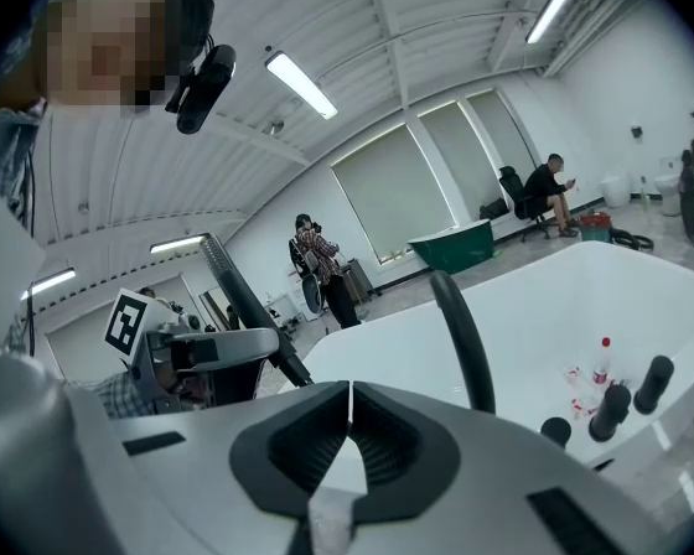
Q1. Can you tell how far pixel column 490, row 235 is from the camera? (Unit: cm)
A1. 223.3 centimeters

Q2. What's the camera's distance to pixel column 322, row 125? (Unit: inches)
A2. 98.2 inches

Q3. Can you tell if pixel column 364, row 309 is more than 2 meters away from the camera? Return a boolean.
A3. true

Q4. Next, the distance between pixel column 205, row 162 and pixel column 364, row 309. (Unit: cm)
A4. 318.1 centimeters

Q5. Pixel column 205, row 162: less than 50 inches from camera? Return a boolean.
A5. false

